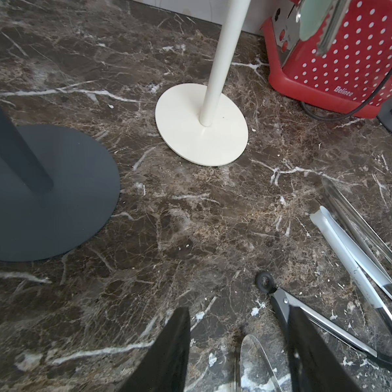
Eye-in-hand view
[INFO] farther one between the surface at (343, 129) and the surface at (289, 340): surface at (343, 129)
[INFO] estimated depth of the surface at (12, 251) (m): 0.23
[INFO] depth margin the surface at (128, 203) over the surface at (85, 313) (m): 0.05
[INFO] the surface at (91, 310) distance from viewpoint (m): 0.22
